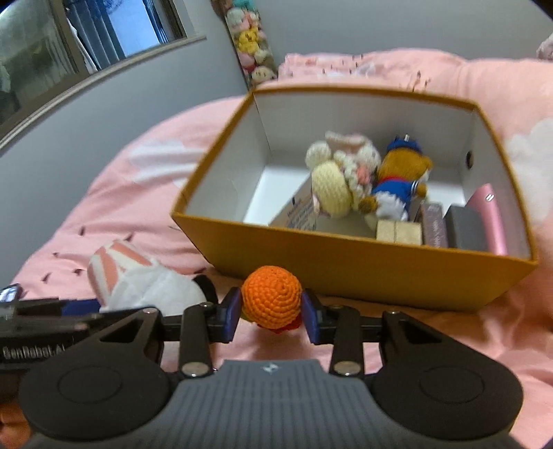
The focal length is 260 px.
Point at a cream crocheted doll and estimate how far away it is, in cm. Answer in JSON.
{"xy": [333, 188], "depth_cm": 24.3}
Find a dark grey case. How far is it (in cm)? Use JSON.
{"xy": [466, 227], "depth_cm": 17.7}
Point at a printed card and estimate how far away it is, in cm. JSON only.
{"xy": [300, 212], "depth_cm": 20.1}
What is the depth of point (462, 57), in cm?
108.4
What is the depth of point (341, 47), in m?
1.464
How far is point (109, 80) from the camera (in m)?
0.912
